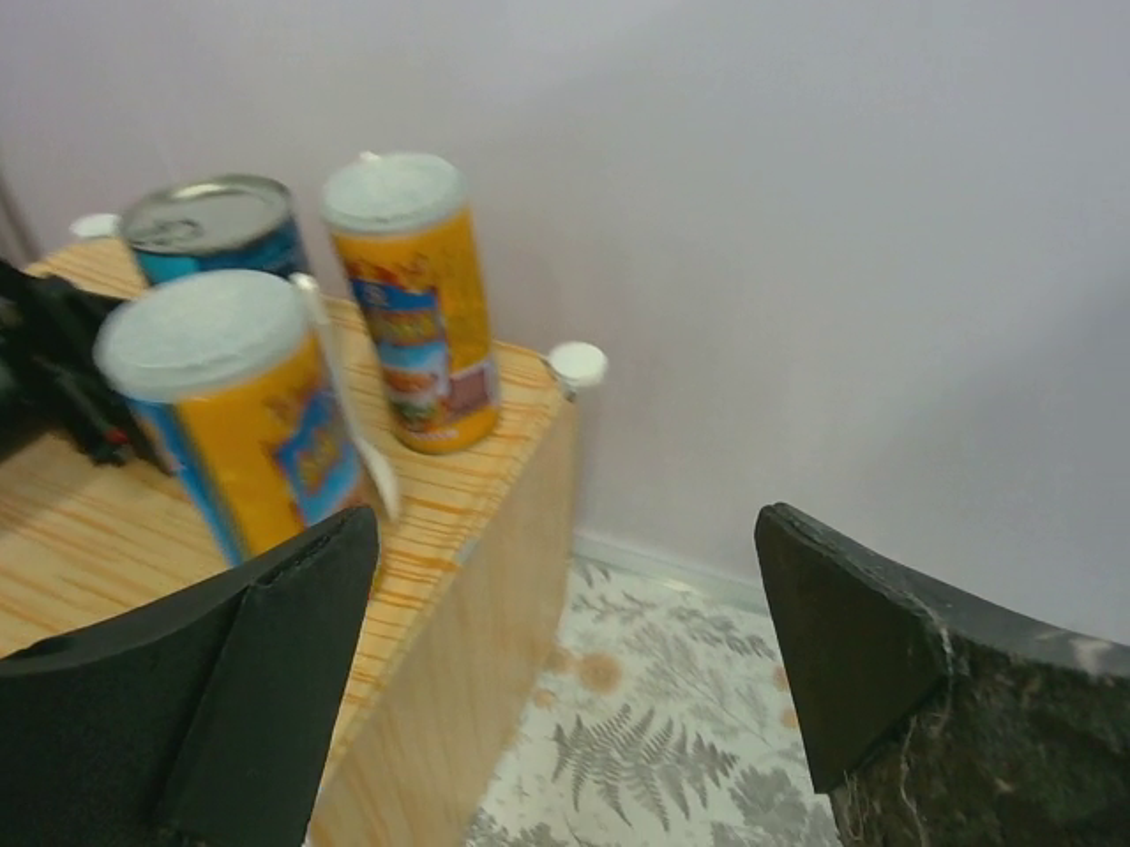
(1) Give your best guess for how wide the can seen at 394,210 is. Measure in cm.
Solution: 5.7
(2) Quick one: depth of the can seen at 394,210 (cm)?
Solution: 28.9
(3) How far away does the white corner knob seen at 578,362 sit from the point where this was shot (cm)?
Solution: 43.4
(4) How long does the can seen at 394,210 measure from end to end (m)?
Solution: 0.151
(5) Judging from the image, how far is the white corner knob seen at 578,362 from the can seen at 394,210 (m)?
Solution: 0.172
